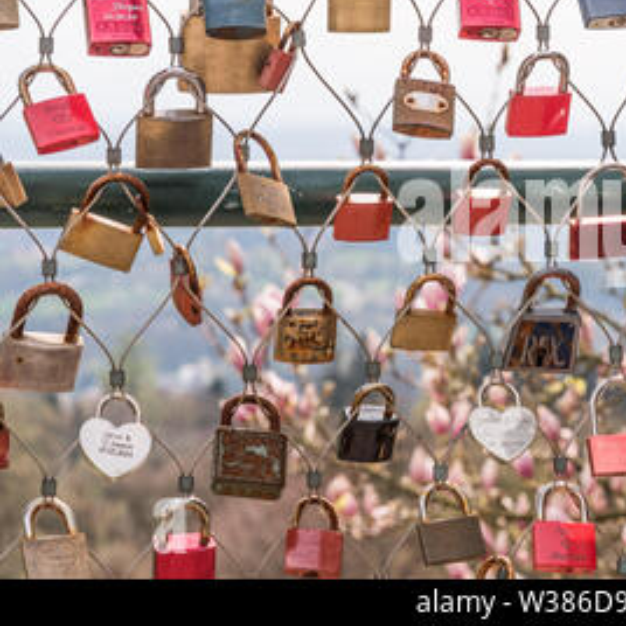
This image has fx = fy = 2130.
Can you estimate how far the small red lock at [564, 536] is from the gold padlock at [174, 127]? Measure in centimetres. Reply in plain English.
A string stretched from the gold padlock at [174, 127] to the small red lock at [564, 536] would measure 37.0 cm.
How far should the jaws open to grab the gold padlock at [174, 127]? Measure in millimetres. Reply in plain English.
The span of the gold padlock at [174, 127] from edge to edge is 47 mm.
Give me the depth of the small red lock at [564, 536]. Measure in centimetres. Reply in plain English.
In this image, the depth of the small red lock at [564, 536] is roughly 141.3 cm.
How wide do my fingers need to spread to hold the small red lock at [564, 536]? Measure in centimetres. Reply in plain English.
Width-wise, the small red lock at [564, 536] comes in at 4.2 cm.
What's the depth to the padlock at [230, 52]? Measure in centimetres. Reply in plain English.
In this image, the depth of the padlock at [230, 52] is roughly 137.4 cm.
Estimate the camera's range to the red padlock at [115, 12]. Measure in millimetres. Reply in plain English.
From the lens, the red padlock at [115, 12] is about 1346 mm away.
